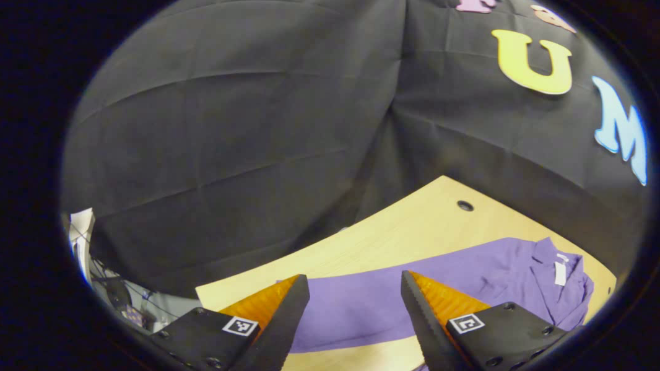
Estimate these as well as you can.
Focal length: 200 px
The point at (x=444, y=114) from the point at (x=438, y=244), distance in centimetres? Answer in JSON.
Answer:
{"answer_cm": 66.6}
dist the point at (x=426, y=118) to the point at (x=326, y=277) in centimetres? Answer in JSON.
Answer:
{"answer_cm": 85.6}
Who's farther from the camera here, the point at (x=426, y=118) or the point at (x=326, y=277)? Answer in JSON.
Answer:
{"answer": "point at (x=426, y=118)"}
